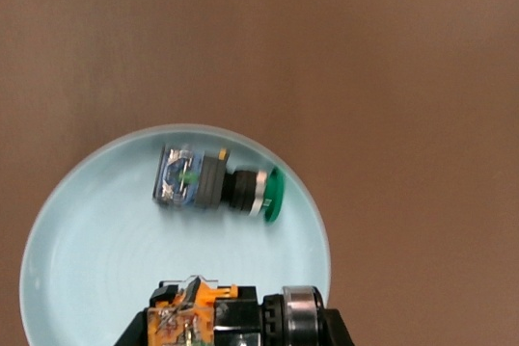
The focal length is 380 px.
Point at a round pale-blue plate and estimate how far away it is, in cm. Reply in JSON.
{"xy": [96, 257], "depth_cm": 23.0}
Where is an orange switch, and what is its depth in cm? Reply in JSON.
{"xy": [225, 338], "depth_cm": 13.2}
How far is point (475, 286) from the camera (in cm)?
30.3
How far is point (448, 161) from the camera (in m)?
0.31
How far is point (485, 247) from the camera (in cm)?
31.0
